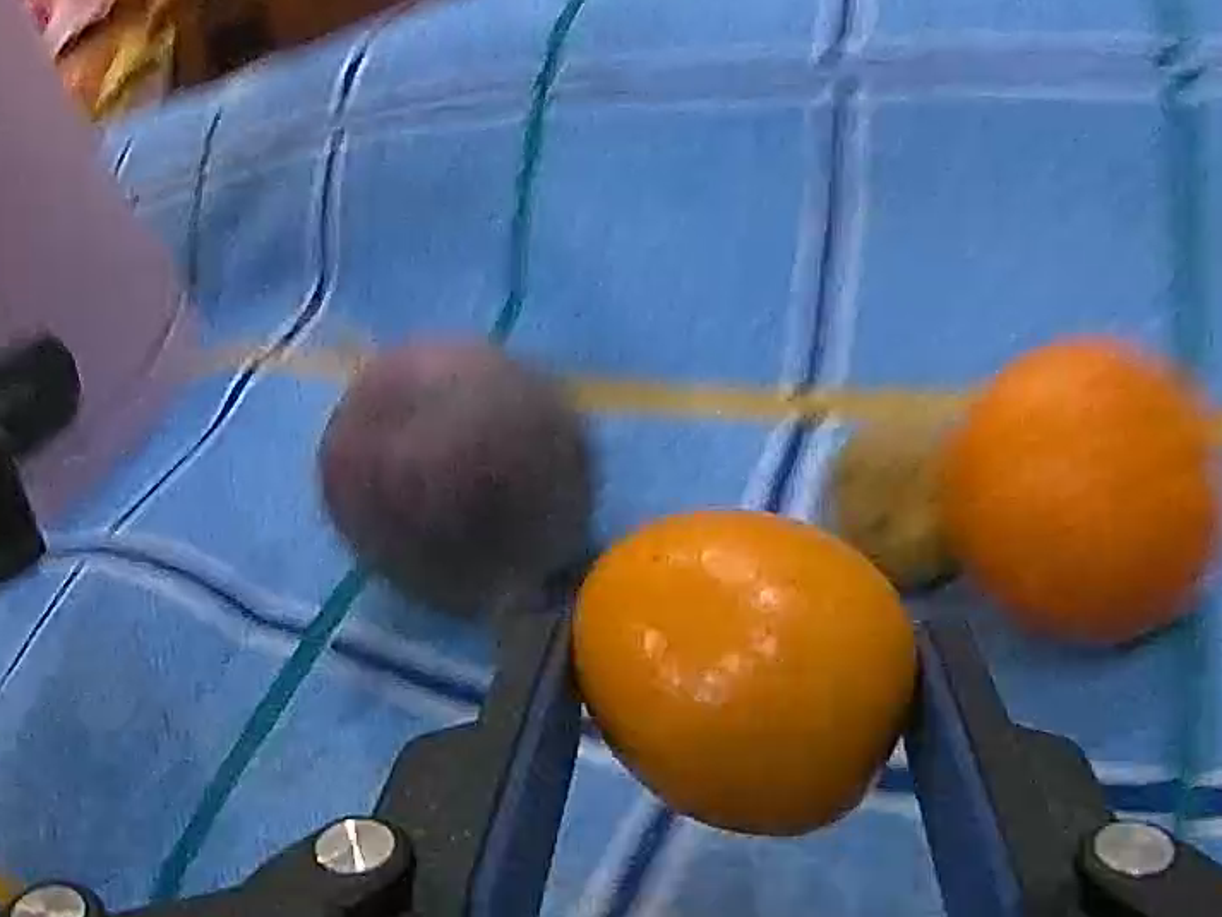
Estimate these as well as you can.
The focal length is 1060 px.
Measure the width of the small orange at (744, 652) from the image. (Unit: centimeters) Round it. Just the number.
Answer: 4
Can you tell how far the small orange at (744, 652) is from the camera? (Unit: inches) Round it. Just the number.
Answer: 4
